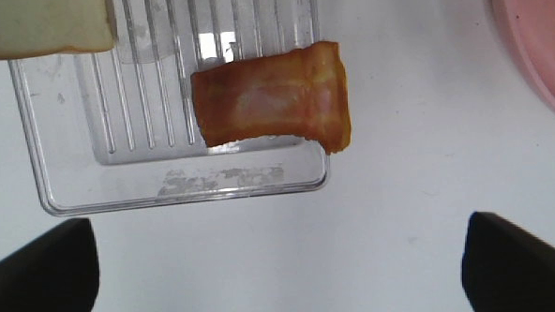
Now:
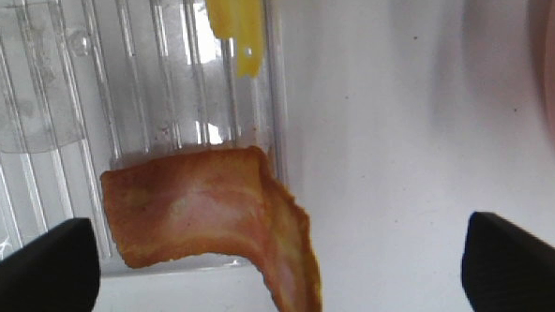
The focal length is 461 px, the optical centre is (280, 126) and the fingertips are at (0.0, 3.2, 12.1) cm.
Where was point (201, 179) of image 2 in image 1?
[258, 78]
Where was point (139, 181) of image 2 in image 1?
[217, 79]
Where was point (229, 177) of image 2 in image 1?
[278, 75]
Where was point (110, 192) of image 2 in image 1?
[197, 87]
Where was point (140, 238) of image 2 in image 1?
[216, 122]
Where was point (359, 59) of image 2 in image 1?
out of view
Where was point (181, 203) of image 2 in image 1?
[244, 97]
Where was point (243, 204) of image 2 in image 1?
[288, 94]
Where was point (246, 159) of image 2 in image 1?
[290, 59]
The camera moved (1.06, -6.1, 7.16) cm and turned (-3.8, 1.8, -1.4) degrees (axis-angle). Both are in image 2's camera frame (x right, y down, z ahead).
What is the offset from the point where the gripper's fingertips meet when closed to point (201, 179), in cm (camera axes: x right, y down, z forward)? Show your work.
In image 1: (258, 78)
Lens distortion: small
Corrected for the turn = (258, 78) rotated by (3.8, -1.8, 1.4) degrees = (245, 46)
Shift in y = 46 - 179 = -133 px
Pixels from centre = 46 - 126 = -80 px
Depth = (focal length * move down - pixels from centre * move ahead) / shift = (461 * (-6.1) - (-80) * 7.16) / (-133) = (-2812.1 - (-572.8)) / (-133) = -2239.3 / (-133) = 16.8 cm
Right of the camera = (x - centre x) * depth / focal length = (201 - 280) * 16.8 / 461 = -2.9 cm
Down from the camera = (y - centre y) * depth / focal length = (179 - 126) * 16.8 / 461 = 1.9 cm
From the fingertips = (right, down, depth) - fingertips = (-2.9, 1.9, 16.8) - (0.0, 3.2, 12.1) = (-2.9, -1.3, 4.7) cm
Between the fingers? no
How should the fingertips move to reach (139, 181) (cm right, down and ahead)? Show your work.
In image 1: (217, 79)
Lens distortion: small
Corrected for the turn = (217, 79) rotated by (3.8, -1.8, 1.4) degrees = (203, 46)
Shift in y = 46 - 181 = -135 px
Pixels from centre = 46 - 126 = -80 px
Depth = (focal length * move down - pixels from centre * move ahead) / shift = (461 * (-6.1) - (-80) * 7.16) / (-135) = (-2812.1 - (-572.8)) / (-135) = -2239.3 / (-135) = 16.6 cm
Right of the camera = (x - centre x) * depth / focal length = (139 - 280) * 16.6 / 461 = -5.1 cm
Down from the camera = (y - centre y) * depth / focal length = (181 - 126) * 16.6 / 461 = 2.0 cm
From the fingertips = (right, down, depth) - fingertips = (-5.1, 2.0, 16.6) - (0.0, 3.2, 12.1) = (-5.1, -1.2, 4.5) cm
Between the fingers? no
